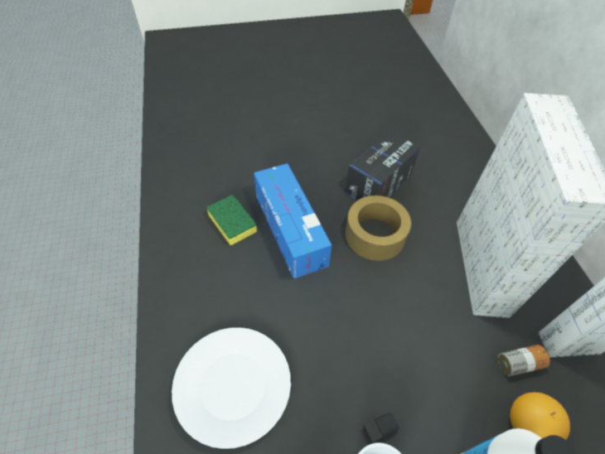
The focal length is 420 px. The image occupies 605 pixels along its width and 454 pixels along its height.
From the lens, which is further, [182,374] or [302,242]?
[302,242]

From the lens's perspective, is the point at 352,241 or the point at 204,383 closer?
the point at 204,383

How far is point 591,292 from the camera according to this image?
0.541 m

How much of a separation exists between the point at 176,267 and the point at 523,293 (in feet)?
1.812

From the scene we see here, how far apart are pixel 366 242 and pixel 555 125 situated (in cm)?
31.4

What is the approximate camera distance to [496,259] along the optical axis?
0.603 m

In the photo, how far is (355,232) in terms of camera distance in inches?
27.94

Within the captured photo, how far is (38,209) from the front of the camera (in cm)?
187.6

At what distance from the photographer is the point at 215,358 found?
61.8 cm

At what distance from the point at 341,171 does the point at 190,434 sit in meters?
0.550

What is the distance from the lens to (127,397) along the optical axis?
1.398 metres

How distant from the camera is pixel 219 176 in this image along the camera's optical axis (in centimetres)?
84.7

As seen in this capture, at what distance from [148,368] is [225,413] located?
0.136 m

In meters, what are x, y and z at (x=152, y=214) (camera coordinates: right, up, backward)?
(-0.282, 0.023, -0.785)

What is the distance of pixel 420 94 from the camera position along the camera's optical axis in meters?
1.023

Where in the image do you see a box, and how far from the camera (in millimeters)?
(532, 205), 515 millimeters

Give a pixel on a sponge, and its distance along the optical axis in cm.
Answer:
[231,219], 75.1 cm

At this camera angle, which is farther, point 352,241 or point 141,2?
point 141,2

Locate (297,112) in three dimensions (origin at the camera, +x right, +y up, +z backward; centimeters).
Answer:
(-1.2, 26.8, -97.5)
